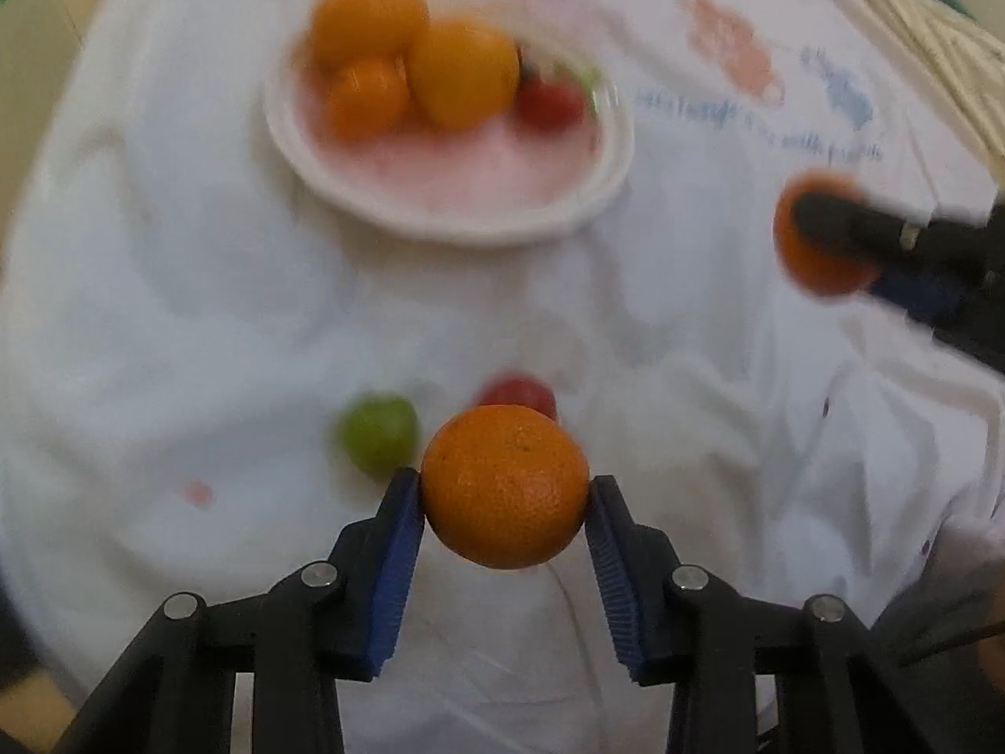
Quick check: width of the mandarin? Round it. 4 centimetres
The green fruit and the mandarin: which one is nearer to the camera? the mandarin
